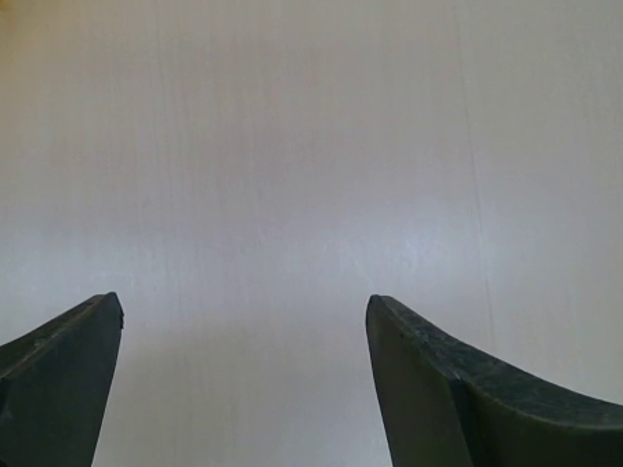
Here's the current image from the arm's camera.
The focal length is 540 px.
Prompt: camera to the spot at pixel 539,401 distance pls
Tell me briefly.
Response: Estimated at 3.1 in.

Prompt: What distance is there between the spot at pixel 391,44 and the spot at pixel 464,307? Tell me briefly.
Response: Approximately 6.6 in.

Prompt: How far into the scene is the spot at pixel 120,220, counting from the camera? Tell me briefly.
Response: It's 11.2 in away.

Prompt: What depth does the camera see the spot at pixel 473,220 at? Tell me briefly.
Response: Close to 13.4 in.

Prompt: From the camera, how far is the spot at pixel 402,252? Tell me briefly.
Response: 12.8 in.

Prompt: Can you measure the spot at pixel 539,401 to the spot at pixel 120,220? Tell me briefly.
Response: roughly 9.8 in

